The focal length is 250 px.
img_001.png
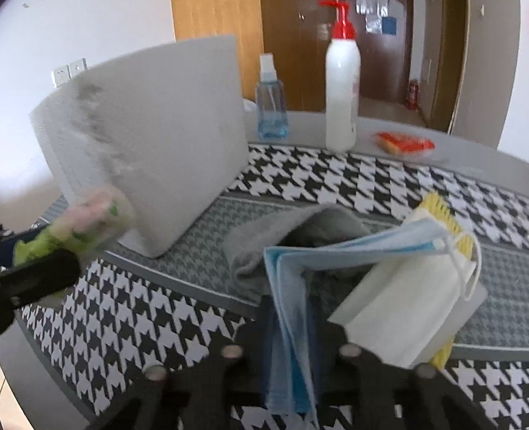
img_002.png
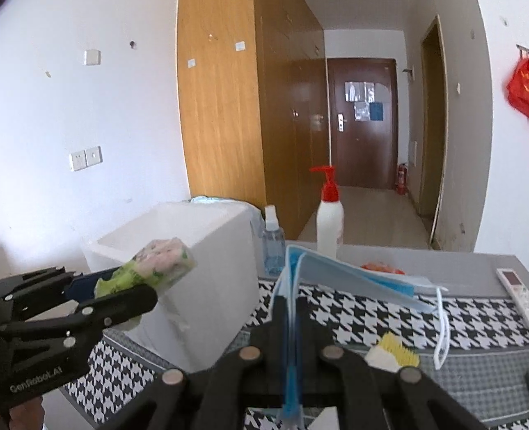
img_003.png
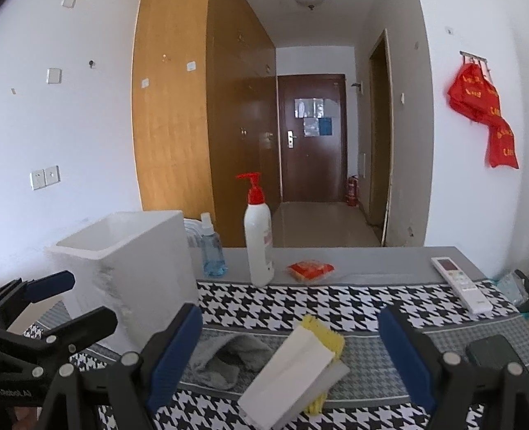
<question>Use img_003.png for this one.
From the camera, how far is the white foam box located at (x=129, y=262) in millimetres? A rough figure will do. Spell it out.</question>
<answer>Two hundred fifty-seven millimetres.</answer>
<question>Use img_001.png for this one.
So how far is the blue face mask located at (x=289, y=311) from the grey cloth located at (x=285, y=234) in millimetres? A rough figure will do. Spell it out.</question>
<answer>Forty-four millimetres.</answer>
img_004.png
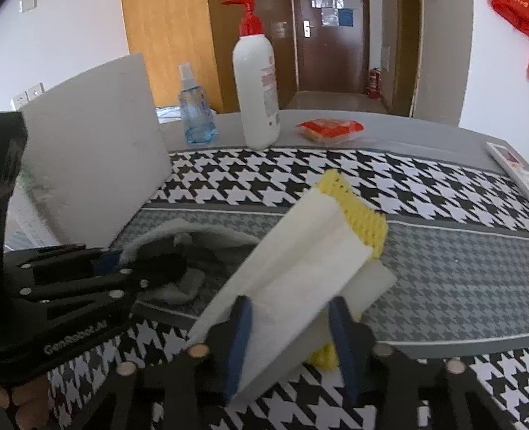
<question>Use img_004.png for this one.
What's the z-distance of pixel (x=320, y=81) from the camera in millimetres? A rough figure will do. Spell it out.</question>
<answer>Three thousand two hundred forty-four millimetres.</answer>
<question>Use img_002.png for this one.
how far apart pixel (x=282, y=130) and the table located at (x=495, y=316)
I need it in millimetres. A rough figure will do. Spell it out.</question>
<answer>One thousand six hundred eighty-four millimetres.</answer>
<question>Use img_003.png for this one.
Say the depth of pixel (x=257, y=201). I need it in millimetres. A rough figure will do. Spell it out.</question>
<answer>Four hundred eighteen millimetres.</answer>
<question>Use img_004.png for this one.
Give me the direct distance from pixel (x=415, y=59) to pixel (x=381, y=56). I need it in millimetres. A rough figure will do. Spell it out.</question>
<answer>One thousand seventy-six millimetres.</answer>
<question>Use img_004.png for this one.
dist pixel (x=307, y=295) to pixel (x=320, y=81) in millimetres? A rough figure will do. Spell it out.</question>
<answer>Three thousand seven hundred ninety-one millimetres.</answer>
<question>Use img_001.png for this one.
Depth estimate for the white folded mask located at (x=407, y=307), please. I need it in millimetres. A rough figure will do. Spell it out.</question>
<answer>One hundred eleven millimetres.</answer>
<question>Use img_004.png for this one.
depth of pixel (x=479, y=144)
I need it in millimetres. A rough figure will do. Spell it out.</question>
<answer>Two hundred ninety-eight millimetres.</answer>
